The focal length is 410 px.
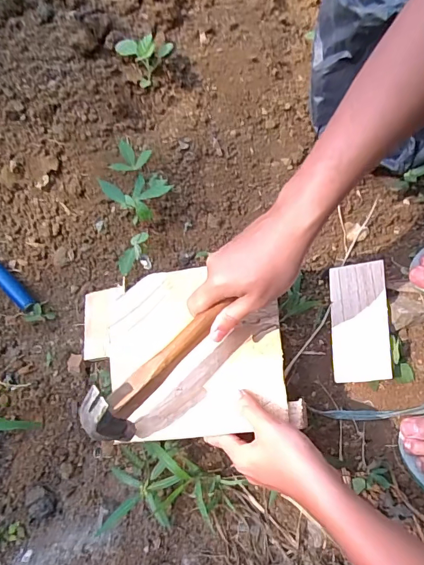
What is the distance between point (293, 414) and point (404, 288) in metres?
0.256

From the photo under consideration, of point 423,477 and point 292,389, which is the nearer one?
point 423,477

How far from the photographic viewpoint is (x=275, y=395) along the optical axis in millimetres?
434

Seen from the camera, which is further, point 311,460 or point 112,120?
point 112,120

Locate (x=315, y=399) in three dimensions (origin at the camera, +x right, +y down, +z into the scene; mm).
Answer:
(135, 152, 516)

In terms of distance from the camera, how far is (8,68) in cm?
68.7

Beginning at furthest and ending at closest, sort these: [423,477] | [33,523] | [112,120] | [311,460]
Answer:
[112,120] > [33,523] > [423,477] > [311,460]

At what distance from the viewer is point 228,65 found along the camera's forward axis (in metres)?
0.628

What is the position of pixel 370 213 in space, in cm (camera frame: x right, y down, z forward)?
(22.5, -9.6, 58.8)

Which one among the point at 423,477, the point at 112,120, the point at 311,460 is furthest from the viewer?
the point at 112,120

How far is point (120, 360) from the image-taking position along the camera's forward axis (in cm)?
50.0

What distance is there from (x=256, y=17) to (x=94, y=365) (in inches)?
22.67

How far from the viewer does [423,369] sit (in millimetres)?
508

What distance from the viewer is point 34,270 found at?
0.680 metres

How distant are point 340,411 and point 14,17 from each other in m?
0.792

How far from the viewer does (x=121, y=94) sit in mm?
647

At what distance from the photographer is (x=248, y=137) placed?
625 mm

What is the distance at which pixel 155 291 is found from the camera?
51.6cm

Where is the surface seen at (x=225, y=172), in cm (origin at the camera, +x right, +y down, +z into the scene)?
(2.0, -15.2, 60.9)

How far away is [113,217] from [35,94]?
20.7 centimetres

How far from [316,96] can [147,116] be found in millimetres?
249

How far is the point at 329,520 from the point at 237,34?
65.1 cm

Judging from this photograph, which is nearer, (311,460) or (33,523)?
(311,460)
